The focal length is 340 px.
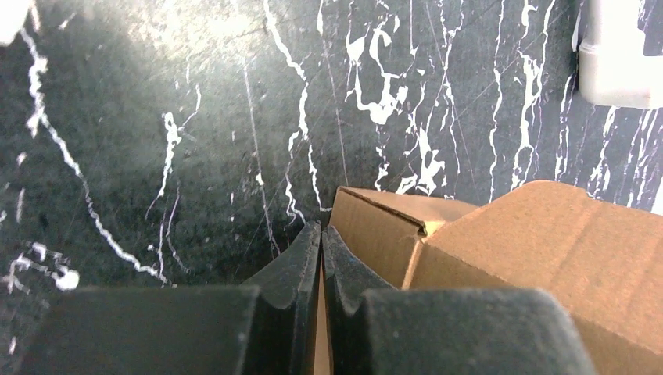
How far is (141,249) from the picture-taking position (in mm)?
114

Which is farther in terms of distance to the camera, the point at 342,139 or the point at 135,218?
the point at 342,139

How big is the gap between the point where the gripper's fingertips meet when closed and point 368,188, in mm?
34

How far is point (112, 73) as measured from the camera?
96 millimetres

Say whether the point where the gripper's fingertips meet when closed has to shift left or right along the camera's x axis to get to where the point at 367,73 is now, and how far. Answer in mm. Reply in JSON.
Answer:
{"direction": "right", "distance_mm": 20}

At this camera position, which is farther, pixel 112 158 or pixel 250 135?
pixel 250 135

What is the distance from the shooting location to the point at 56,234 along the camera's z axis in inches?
3.91

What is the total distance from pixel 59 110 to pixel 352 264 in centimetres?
9.2

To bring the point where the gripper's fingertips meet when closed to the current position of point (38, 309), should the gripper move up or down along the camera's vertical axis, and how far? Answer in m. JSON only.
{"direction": "down", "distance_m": 0.019}

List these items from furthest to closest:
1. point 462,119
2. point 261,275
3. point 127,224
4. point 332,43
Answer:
1. point 462,119
2. point 332,43
3. point 127,224
4. point 261,275

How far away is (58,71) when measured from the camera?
0.293 feet

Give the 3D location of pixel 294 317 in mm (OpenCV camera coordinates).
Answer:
(-6, 24, 65)

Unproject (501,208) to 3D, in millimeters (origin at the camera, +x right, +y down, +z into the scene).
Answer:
(65, 7, 124)

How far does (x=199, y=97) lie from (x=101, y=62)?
28 mm

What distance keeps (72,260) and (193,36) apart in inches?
3.12

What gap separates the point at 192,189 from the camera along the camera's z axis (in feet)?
0.39

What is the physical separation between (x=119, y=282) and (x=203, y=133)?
0.189 feet

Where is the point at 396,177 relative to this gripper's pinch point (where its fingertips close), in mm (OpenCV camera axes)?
(38, -24, 24)

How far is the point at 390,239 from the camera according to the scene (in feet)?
0.40

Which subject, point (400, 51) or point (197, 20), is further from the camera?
point (400, 51)

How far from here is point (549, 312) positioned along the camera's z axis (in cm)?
3.2

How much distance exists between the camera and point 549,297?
34 mm

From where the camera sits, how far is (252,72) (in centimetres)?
11.8

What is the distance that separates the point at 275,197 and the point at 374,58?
2.88 inches

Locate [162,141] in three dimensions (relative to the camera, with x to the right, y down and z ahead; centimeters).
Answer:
(-5.2, -1.6, 10.8)

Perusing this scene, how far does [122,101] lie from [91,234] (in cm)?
4.3

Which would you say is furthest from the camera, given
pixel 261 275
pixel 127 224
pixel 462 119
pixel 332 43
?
pixel 462 119
